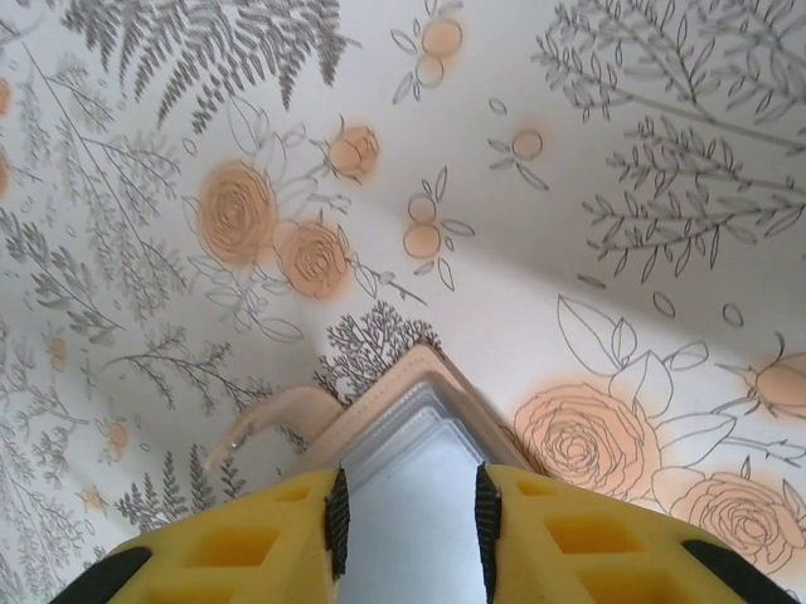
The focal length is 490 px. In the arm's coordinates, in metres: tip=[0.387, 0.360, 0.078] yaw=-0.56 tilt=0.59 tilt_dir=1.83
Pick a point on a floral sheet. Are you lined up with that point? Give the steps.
Floral sheet: pixel (261, 195)
Going straight down, the gripper lands at: (501, 407)
Gap right in the picture ≈ -0.089 m
Gap up in the picture ≈ 0.073 m
Picture right, in the arm's axes = (cos(yaw), sin(yaw)) = (cos(-0.56), sin(-0.56)) = (0.847, -0.531)
Picture up, in the arm's axes = (-sin(yaw), cos(yaw)) = (0.531, 0.847)
Move = gap right × picture right + gap up × picture up = -0.089 × (0.847, -0.531) + 0.073 × (0.531, 0.847) = (-0.037, 0.109) m
Goal = tip + move = (0.387, 0.360) + (-0.037, 0.109) = (0.350, 0.469) m
Length of the move = √((-0.037)² + 0.109²) = 0.115 m
Lined up (within 0.02 m)? 0.115 ≥ 0.02, so no
